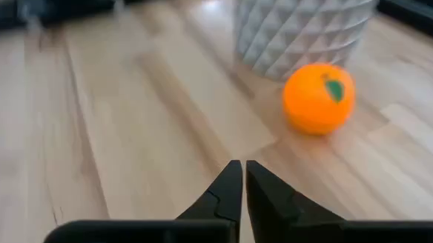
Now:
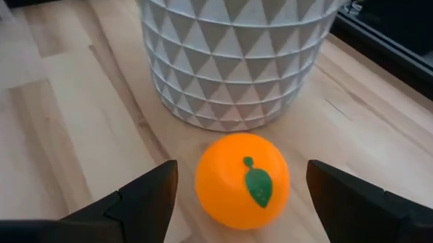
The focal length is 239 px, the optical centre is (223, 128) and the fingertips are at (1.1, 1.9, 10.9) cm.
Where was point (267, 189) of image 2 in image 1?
[340, 90]
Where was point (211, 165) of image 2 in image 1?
[296, 85]
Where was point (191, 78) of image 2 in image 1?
[276, 32]
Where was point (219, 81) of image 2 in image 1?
[297, 32]
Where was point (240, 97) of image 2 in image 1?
[311, 46]
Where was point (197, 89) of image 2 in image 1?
[278, 41]
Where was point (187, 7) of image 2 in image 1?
out of view
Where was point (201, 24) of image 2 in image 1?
out of view
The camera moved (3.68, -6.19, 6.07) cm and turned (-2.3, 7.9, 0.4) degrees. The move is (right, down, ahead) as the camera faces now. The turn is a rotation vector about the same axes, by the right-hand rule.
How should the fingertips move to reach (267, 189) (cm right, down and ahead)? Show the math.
In image 1: (340, 90)
Lens distortion: small
Corrected for the turn = (340, 90) rotated by (2.3, -7.9, -0.4) degrees = (302, 82)
Parallax in y = 82 - 189 = -107 px
Pixels from centre = 82 - 128 = -46 px
Depth = (focal length * move down - pixels from centre * move ahead) / parallax = (239 * (-6.19) - (-46) * 6.07) / (-107) = (-1479.41 - (-279.22)) / (-107) = -1200.19 / (-107) = 11.2 cm
Right of the camera = (x - centre x) * depth / focal length = (267 - 223) * 11.2 / 239 = 2.1 cm
Down from the camera = (y - centre y) * depth / focal length = (189 - 128) * 11.2 / 239 = 2.9 cm
Offset = (right, down, depth) - fingertips = (2.1, 2.9, 11.2) - (1.1, 1.9, 10.9) = (1.0, 1.0, 0.3) cm
Would the fingertips close on that exact spot? maybe
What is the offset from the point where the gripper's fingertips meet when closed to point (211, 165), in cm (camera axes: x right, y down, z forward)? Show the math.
In image 1: (296, 85)
Lens distortion: small
Corrected for the turn = (296, 85) rotated by (2.3, -7.9, -0.4) degrees = (261, 76)
Parallax in y = 76 - 165 = -89 px
Pixels from centre = 76 - 128 = -52 px
Depth = (focal length * move down - pixels from centre * move ahead) / parallax = (239 * (-6.19) - (-52) * 6.07) / (-89) = (-1479.41 - (-315.64)) / (-89) = -1163.77 / (-89) = 13.1 cm
Right of the camera = (x - centre x) * depth / focal length = (211 - 223) * 13.1 / 239 = -0.7 cm
Down from the camera = (y - centre y) * depth / focal length = (165 - 128) * 13.1 / 239 = 2.0 cm
Offset = (right, down, depth) - fingertips = (-0.7, 2.0, 13.1) - (1.1, 1.9, 10.9) = (-1.8, 0.1, 2.2) cm
Would the fingertips close on that exact spot? no
